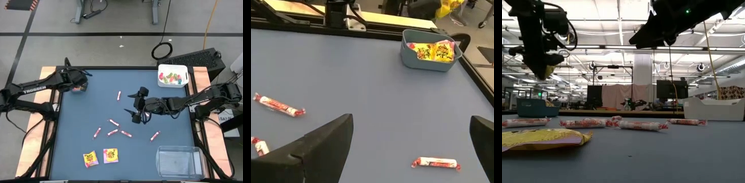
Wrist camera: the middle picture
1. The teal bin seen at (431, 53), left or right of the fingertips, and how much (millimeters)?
That's 84 mm to the right.
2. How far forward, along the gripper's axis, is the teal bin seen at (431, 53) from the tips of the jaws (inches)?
Roughly 15.5 in ahead of the tips.
